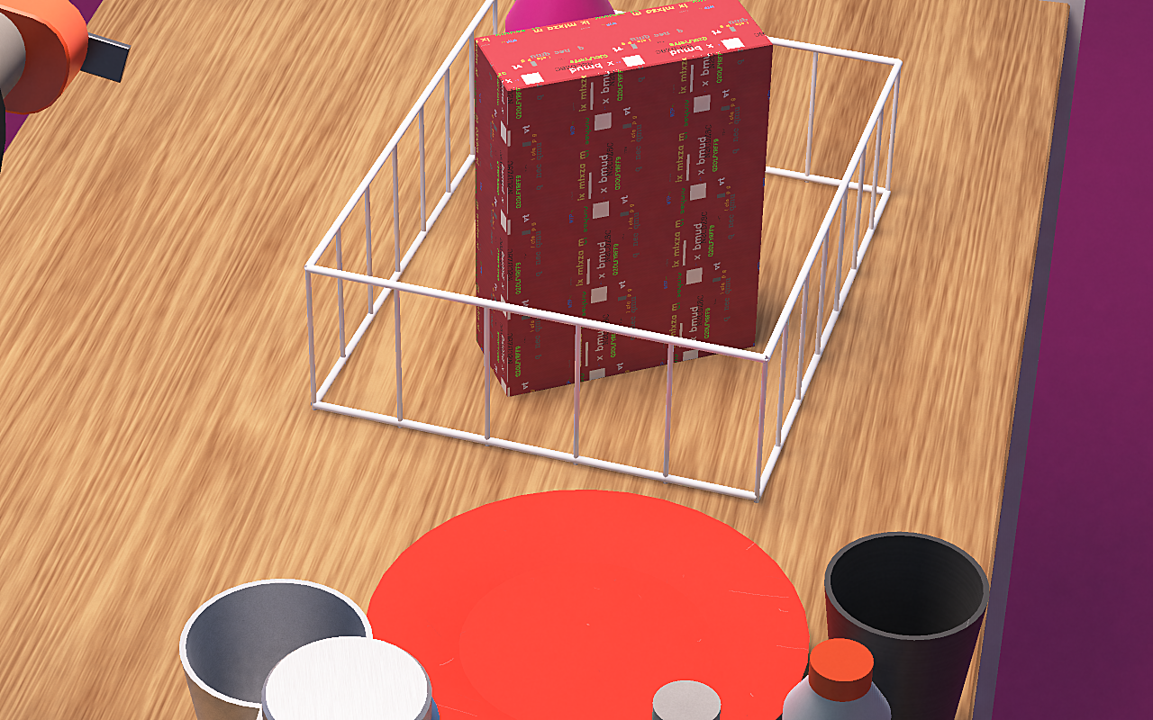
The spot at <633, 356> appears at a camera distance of 179 centimeters.
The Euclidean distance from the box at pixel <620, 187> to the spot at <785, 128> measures 33 centimeters.
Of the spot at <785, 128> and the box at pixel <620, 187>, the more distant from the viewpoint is the spot at <785, 128>.
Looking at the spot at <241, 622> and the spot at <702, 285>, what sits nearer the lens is the spot at <241, 622>.
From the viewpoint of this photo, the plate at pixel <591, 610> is 162 centimeters away.
